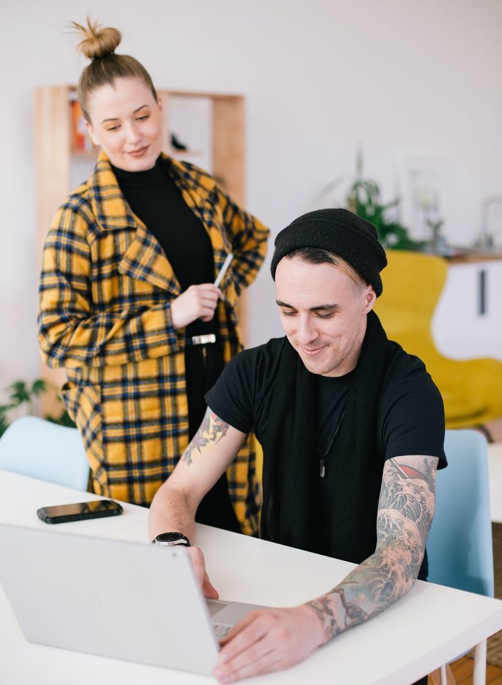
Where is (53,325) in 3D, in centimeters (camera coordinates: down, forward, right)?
(-4, 210, -48)

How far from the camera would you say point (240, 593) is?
141cm

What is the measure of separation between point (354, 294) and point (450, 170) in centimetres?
483

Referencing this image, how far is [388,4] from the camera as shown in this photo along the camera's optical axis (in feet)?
18.0

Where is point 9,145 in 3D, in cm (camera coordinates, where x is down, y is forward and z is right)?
(-91, 399, -112)

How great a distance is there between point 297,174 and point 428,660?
418 centimetres

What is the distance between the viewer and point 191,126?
465cm

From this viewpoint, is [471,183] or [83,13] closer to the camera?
[83,13]

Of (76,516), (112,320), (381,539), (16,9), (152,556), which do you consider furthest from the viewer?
(16,9)

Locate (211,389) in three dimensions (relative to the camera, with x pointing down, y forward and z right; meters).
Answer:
(0.10, 1.79, -0.08)

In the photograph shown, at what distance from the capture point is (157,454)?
7.24 feet

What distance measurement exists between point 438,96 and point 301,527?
16.1 feet

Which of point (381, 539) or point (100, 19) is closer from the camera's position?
point (381, 539)

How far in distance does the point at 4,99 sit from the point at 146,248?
7.19ft

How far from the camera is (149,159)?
2.16 meters

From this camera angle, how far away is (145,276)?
2.13m

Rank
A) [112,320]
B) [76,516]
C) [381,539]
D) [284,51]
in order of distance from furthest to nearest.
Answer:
[284,51] > [112,320] > [76,516] > [381,539]

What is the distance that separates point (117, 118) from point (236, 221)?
571 mm

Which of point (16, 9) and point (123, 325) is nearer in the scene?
point (123, 325)

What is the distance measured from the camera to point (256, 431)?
5.81 ft

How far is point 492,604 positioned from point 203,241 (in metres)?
1.25

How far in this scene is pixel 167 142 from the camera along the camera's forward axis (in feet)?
14.1

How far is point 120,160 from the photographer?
2.16m
